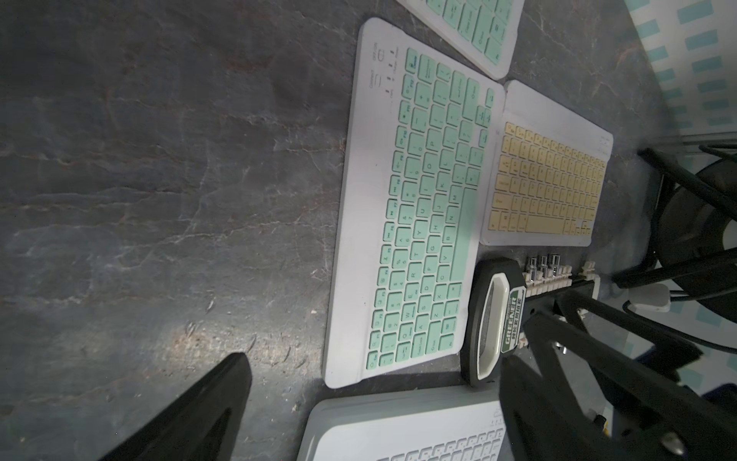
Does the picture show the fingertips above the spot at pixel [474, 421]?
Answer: Yes.
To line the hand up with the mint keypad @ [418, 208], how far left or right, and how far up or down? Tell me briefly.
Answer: That's 4.0 cm right and 0.1 cm up.
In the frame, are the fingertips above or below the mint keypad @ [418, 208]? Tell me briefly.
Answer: The fingertips appear below the mint keypad @ [418, 208] in the frame.
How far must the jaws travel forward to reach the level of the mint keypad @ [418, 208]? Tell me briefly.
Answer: Still 13.7 cm.
